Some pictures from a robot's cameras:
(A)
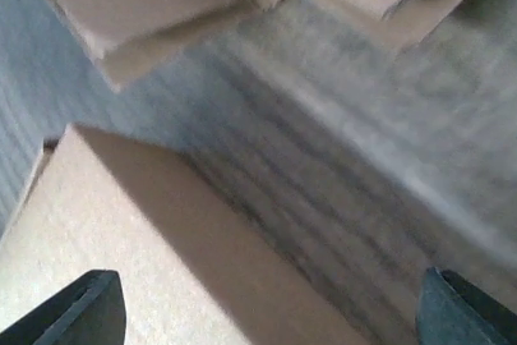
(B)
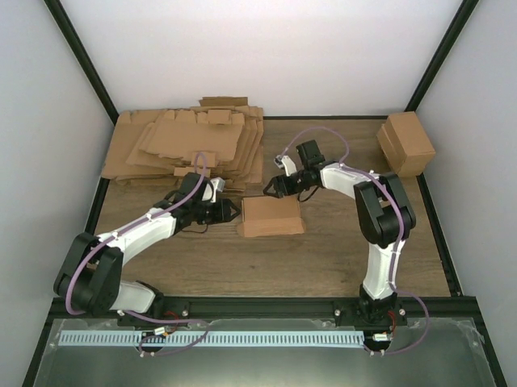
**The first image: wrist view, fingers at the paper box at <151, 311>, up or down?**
down

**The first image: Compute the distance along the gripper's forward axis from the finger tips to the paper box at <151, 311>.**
1.9 cm

